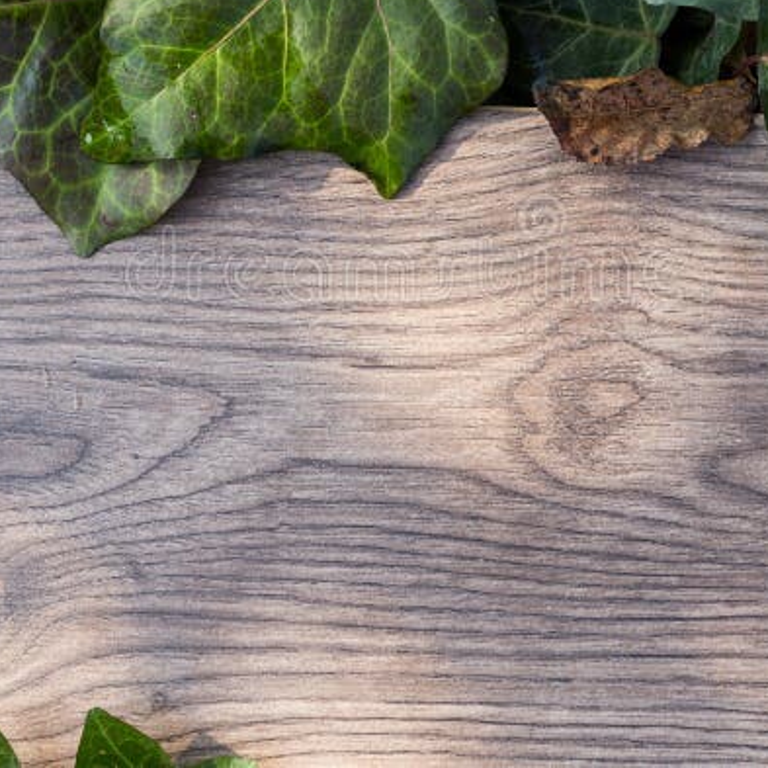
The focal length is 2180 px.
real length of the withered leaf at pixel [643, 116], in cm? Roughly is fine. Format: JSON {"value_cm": 4}
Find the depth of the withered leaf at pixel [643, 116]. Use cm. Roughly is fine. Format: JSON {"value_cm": 39}
